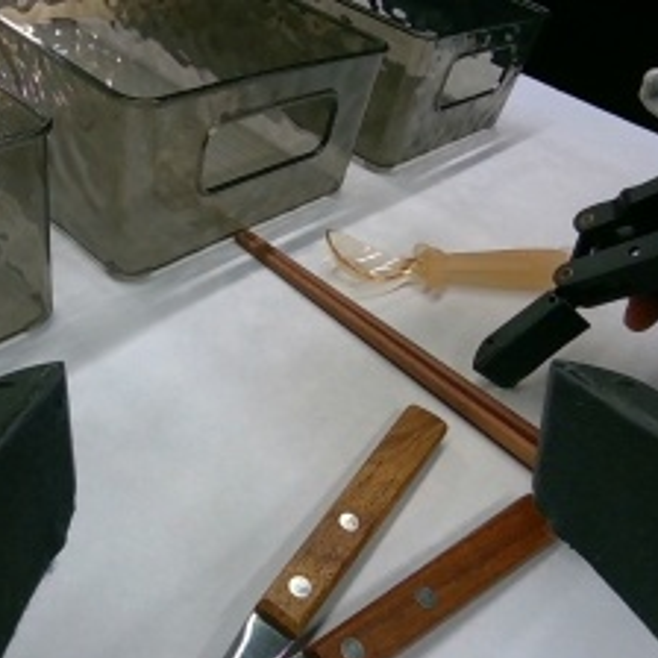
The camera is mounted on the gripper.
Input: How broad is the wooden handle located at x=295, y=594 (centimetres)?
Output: Around 1.3 cm across.
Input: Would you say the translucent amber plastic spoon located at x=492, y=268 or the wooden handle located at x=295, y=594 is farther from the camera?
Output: The translucent amber plastic spoon sits farther back.
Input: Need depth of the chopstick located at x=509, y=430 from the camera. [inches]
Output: Its depth is about 9.1 in.
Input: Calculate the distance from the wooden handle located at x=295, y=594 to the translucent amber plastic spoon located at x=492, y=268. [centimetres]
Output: roughly 19.3 cm
